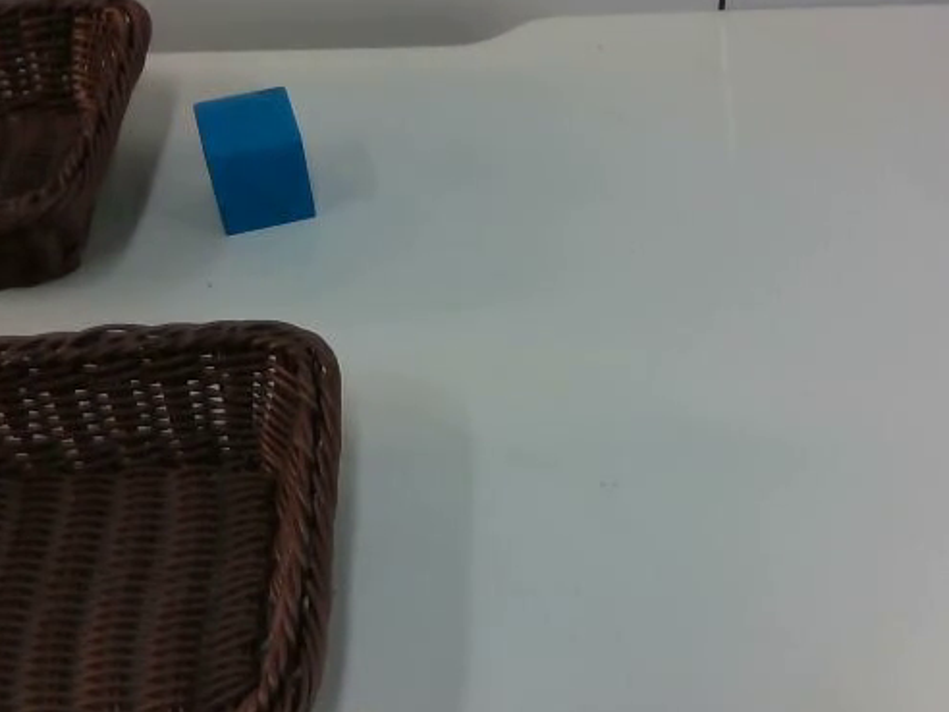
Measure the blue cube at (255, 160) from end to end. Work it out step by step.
Real size ~ 6.6 cm
Edges: (241, 95), (270, 225)
Size in pixels = sqrt((270 - 241)**2 + (225 - 95)**2) = 133 px
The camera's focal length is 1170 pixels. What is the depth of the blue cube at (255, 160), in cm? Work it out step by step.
Distance = focal length * real size / size in pixels = 1170 * 6.6 / 133 = 58.1 cm
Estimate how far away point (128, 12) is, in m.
0.633
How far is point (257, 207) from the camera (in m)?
0.610
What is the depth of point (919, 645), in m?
0.434
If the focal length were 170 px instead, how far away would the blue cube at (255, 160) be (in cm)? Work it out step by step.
Distance = focal length * real size / size in pixels = 170 * 6.6 / 133 = 8.4 cm
